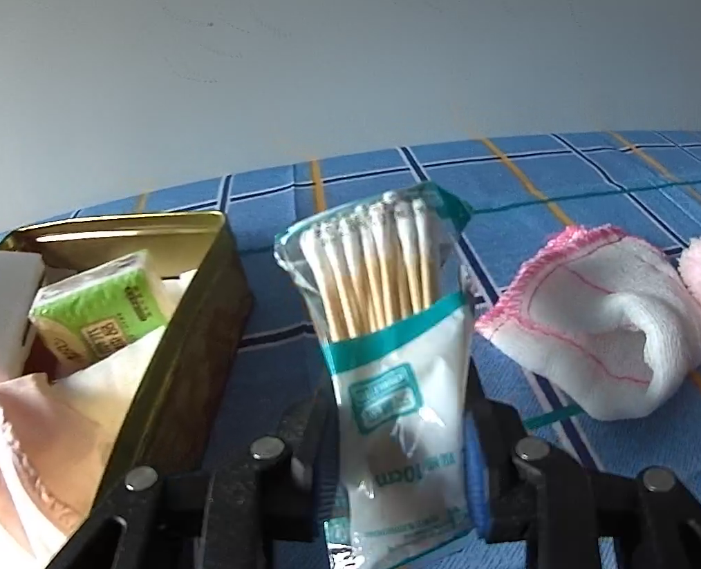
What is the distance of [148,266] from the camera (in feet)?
0.566

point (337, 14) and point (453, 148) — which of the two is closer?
point (337, 14)

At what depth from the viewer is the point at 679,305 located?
0.448 ft

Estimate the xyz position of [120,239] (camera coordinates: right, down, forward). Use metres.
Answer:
(-0.140, -0.025, 0.228)

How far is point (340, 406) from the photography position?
0.099 meters

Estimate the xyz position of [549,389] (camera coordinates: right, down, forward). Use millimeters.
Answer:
(84, 46, 164)

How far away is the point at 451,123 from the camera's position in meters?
0.357

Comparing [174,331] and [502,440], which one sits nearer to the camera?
[502,440]

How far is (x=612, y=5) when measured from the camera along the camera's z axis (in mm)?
286

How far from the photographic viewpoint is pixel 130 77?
28.8cm

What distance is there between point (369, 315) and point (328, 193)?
0.218 metres

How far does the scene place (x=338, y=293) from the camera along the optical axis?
11.3cm

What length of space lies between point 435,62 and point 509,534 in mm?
350

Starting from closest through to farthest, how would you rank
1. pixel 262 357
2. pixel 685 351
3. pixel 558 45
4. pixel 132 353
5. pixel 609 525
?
pixel 609 525, pixel 685 351, pixel 132 353, pixel 262 357, pixel 558 45

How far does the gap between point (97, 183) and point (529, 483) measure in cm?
40.5

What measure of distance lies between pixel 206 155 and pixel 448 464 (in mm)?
331

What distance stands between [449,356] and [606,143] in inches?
14.77

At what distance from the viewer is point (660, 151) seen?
0.334m

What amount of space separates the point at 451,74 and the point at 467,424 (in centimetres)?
32.6

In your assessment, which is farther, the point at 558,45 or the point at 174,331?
the point at 558,45

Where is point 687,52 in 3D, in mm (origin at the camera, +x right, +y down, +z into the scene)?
(384, -269, 317)

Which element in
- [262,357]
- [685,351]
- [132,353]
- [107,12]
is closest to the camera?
[685,351]

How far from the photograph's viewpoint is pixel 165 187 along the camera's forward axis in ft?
1.160
